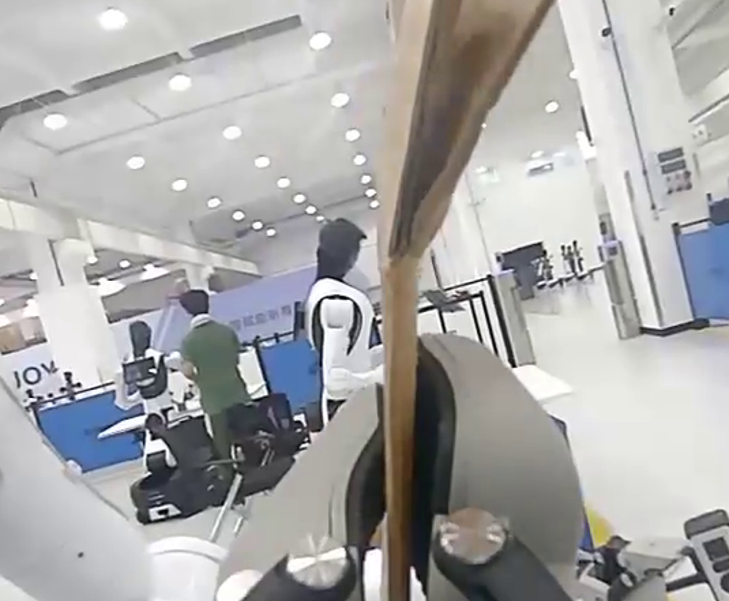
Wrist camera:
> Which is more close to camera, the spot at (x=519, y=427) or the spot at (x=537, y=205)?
The spot at (x=519, y=427).
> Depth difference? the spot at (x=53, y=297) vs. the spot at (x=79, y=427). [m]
1.24 m.
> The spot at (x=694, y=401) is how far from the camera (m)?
4.37 m.
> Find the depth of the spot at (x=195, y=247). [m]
7.34 m.
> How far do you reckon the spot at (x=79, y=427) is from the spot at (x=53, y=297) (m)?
1.77 m.
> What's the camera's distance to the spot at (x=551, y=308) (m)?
6.69 m.
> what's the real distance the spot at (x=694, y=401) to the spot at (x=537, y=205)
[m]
3.09 m.
